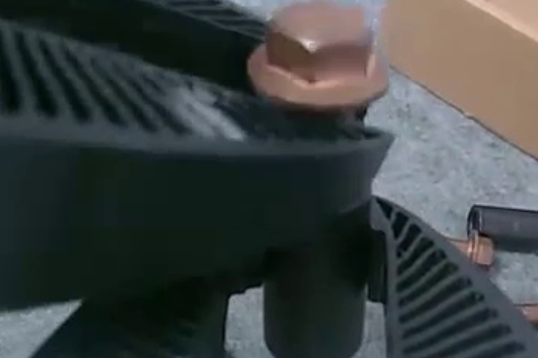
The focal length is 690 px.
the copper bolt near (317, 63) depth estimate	9.9 centimeters
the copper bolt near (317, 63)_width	2.0 centimeters
